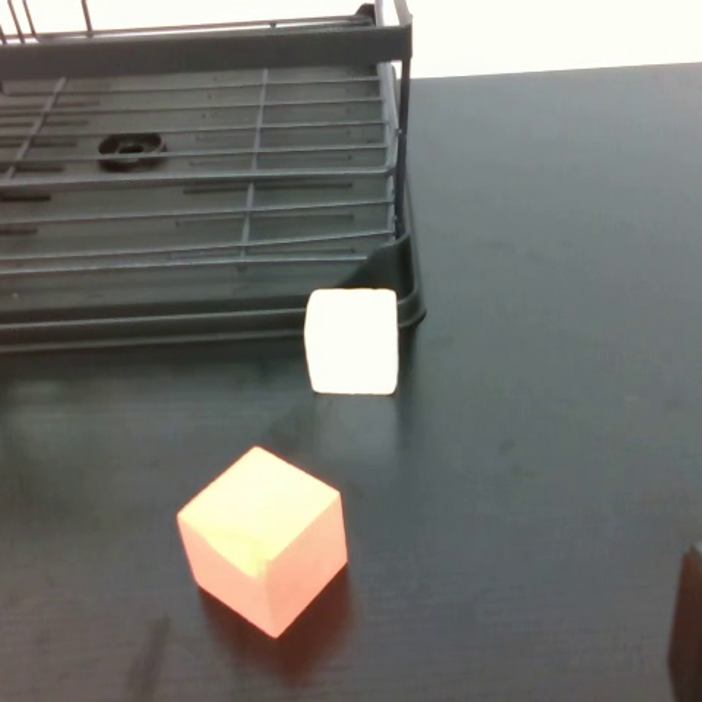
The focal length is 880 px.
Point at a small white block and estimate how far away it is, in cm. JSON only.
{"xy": [351, 325], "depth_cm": 35.9}
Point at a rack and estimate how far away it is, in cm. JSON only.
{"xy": [120, 145], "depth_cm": 52.3}
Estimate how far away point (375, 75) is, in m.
0.601
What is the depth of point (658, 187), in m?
0.502
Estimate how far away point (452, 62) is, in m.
0.635
